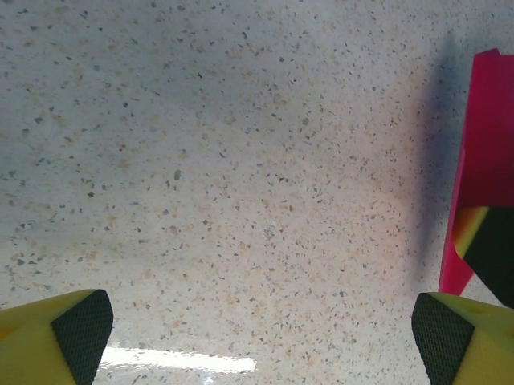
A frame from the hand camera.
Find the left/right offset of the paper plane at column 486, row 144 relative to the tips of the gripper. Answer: 151 mm to the right
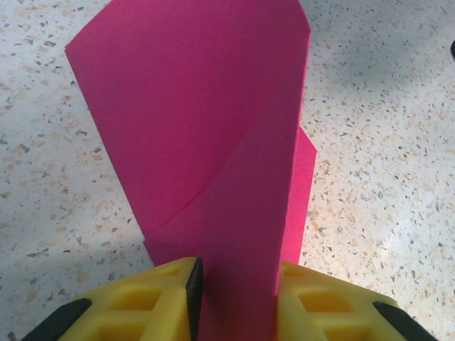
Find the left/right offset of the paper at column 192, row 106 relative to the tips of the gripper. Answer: 16 mm to the left
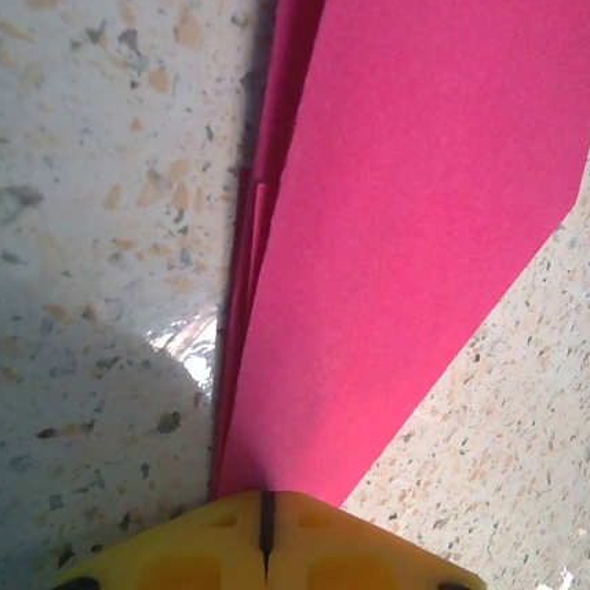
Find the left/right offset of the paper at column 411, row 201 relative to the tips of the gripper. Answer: 24 mm to the right
